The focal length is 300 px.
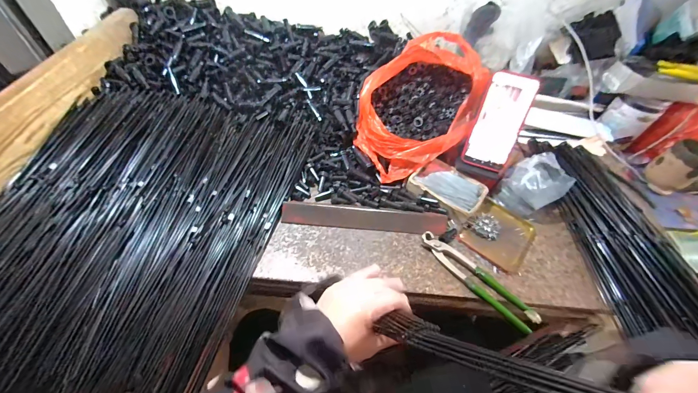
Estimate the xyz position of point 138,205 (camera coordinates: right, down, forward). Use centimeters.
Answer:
(-36.4, 1.6, 51.4)

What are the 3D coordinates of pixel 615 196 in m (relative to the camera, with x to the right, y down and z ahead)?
(0.508, 0.000, 0.568)

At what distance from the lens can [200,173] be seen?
572 mm

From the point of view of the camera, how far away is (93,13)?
70.7 cm

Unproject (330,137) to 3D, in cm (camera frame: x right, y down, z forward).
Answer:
(-4.0, -12.3, 62.7)

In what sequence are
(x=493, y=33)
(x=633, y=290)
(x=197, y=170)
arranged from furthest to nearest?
(x=493, y=33)
(x=197, y=170)
(x=633, y=290)

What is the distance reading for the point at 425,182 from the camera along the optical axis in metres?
0.558

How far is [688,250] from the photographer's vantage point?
0.716 meters

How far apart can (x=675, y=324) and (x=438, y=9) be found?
0.755 meters

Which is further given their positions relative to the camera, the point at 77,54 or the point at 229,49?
the point at 229,49

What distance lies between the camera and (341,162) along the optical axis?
60.1cm

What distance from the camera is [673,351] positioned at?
1.295ft

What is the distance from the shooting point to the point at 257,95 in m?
0.696

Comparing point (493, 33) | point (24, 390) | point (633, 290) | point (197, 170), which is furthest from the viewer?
point (493, 33)

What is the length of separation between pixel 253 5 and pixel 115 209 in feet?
2.016

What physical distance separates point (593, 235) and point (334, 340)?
0.495m

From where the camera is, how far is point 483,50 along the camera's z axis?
0.675 meters

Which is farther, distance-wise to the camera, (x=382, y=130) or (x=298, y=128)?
(x=298, y=128)

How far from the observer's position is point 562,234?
53.9cm

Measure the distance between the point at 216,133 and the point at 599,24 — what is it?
3.010ft

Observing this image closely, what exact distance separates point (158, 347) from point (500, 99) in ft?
2.121

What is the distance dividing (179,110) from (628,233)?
88.6cm
